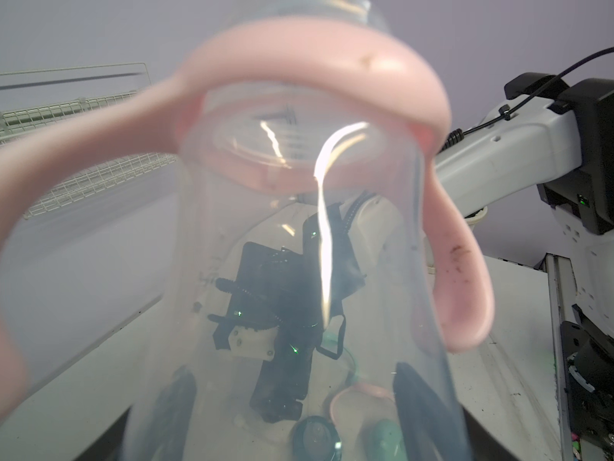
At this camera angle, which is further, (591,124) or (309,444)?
(591,124)

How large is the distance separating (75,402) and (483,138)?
664 mm

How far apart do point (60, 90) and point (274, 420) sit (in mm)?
542

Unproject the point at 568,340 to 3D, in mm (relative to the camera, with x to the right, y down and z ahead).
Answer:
(454, 179, 468)

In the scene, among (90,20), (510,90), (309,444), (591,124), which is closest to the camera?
(309,444)

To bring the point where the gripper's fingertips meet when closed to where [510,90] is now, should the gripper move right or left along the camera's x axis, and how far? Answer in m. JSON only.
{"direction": "right", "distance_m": 0.195}

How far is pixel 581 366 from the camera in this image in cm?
40.3

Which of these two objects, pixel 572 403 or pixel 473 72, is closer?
pixel 572 403

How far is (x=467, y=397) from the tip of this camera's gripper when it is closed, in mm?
440

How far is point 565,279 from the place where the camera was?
58.7 centimetres

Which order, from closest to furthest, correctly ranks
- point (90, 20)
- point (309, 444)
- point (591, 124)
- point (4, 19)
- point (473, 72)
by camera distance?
point (309, 444) < point (591, 124) < point (4, 19) < point (90, 20) < point (473, 72)

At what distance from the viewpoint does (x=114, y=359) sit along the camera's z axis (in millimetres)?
477

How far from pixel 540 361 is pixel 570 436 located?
0.340 ft

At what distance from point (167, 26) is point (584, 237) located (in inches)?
26.61

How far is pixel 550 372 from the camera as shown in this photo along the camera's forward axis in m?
0.432

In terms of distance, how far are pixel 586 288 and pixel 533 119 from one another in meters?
0.215

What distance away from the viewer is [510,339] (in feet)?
1.572

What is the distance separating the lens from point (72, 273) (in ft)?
1.532

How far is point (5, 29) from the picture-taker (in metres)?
0.322

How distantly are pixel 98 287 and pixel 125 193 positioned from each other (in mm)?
186

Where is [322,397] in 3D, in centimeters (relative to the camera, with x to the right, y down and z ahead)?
(1.7, 17.4, 29.2)

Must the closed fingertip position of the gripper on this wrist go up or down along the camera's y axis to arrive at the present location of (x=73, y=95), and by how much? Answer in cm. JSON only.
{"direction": "up", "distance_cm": 24.9}

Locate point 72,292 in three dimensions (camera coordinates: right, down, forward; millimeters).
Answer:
(-443, 110, 474)

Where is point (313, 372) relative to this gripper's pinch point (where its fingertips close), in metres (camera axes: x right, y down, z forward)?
(0.010, 0.106, 0.210)

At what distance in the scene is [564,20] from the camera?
476 millimetres

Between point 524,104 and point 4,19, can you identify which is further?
point 4,19

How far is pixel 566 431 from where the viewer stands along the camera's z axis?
0.370 m
